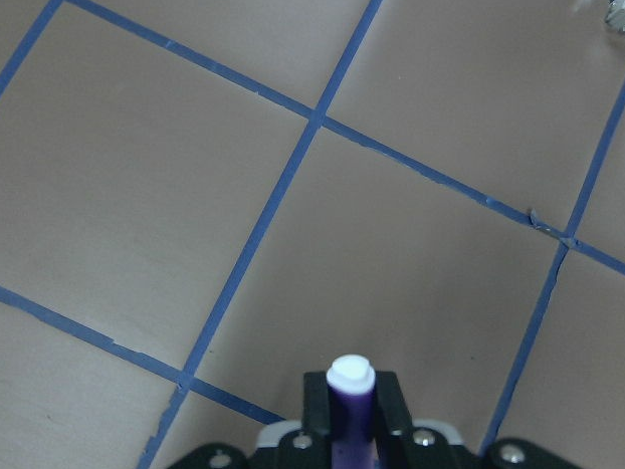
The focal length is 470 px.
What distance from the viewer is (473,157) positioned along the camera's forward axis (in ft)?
1.357

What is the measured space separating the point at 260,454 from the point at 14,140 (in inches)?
14.73

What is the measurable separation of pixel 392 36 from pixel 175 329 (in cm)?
31.7

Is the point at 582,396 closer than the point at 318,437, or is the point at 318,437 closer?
the point at 318,437

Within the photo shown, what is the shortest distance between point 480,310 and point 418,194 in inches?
4.40

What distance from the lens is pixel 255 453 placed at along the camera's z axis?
0.107 meters

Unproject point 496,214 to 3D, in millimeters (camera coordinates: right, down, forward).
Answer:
(161, -18, 408)

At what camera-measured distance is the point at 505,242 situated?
1.329ft

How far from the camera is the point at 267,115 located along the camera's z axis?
39.9 cm

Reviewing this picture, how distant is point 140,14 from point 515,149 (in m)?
0.350

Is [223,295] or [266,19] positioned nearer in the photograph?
[223,295]

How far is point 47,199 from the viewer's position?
0.370 meters

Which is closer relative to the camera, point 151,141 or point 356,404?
point 356,404

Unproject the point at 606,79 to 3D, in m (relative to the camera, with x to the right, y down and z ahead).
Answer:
(0.278, -0.147, 0.439)

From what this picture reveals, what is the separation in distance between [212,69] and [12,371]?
28.6cm

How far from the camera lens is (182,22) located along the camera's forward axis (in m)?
0.403

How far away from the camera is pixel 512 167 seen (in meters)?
0.416

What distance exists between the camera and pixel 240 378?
366 millimetres

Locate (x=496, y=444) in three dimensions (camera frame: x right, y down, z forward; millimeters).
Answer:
(43, 48, 107)

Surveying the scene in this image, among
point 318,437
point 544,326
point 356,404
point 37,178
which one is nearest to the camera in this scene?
point 318,437

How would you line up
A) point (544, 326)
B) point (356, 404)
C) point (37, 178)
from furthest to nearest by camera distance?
point (544, 326) → point (37, 178) → point (356, 404)

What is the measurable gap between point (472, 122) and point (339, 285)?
191mm

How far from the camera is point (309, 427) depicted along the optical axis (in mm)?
120
